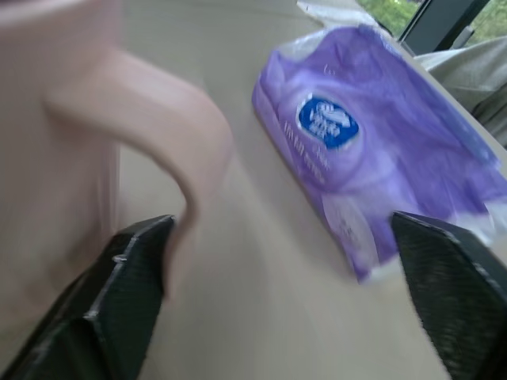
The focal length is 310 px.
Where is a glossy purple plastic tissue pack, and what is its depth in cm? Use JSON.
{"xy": [380, 151], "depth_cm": 15.5}
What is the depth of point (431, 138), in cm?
16.6
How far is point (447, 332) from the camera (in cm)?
7.1
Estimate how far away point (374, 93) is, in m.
0.177
